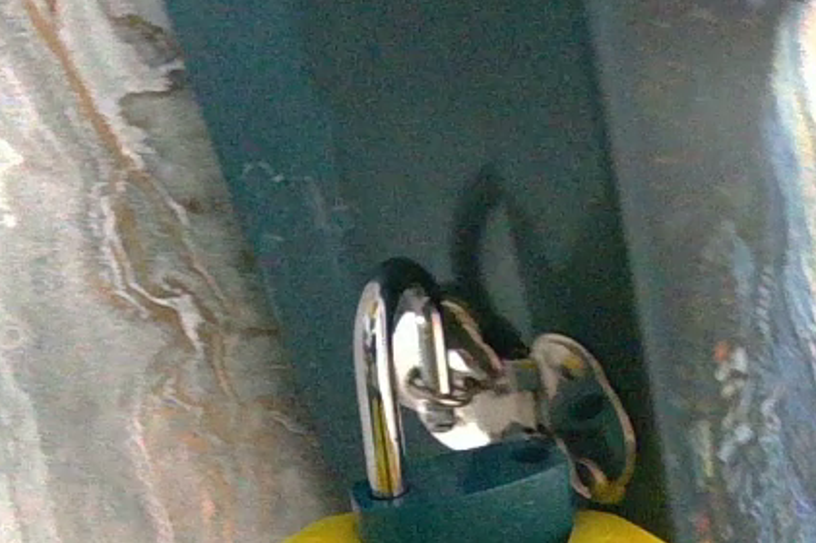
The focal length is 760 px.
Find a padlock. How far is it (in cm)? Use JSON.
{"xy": [466, 528], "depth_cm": 7.8}
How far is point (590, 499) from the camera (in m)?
0.092
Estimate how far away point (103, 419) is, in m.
0.122
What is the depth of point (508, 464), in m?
0.084
